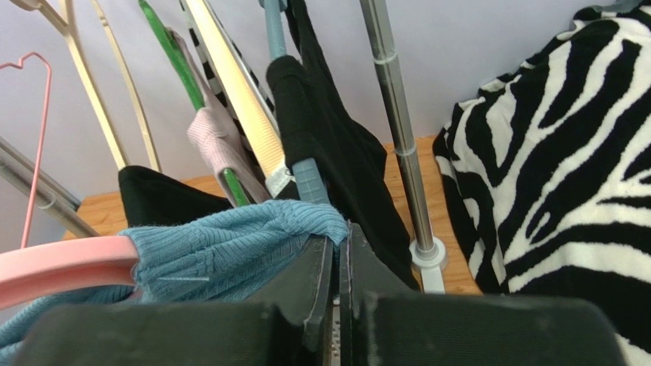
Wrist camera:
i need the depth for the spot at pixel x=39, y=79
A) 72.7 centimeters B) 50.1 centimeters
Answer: A
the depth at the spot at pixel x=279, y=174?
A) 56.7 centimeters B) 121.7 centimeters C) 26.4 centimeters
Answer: C
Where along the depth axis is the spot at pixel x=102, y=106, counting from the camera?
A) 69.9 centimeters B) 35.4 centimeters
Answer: B
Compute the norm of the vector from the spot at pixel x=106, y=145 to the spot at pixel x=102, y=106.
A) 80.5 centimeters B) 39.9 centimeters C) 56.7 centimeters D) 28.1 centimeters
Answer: C
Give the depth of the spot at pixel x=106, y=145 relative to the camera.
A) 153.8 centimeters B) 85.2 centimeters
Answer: B
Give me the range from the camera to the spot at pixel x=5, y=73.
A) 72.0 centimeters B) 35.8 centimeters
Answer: A
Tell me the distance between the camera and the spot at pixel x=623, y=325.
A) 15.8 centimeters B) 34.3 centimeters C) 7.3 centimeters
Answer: B
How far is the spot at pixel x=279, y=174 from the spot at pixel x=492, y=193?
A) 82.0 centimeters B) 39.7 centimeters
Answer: B
